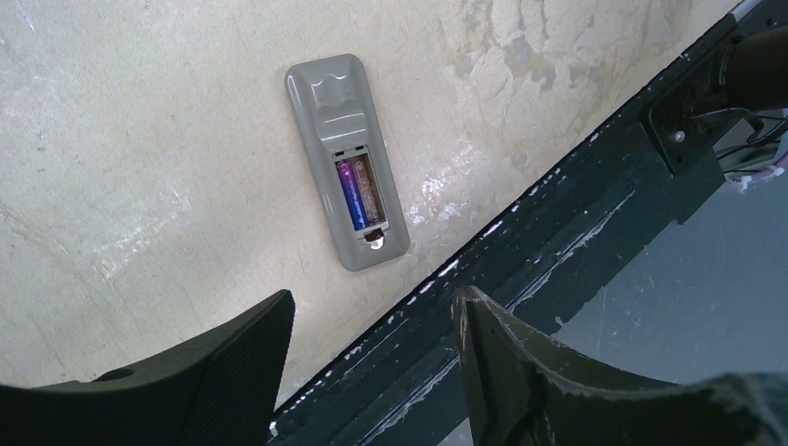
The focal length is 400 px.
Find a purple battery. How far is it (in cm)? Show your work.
Position in the image: (348, 181)
Edges: (343, 162), (363, 228)
Apparent span = √((363 - 343)² + (228 - 162)²) = 69 px
True span ≈ 4.4 cm
Depth = focal length × true span / apparent span = 400 × 4.4 / 69 = 25.5 cm
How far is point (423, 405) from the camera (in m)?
0.305
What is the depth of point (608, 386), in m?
0.063
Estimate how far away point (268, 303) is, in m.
0.125
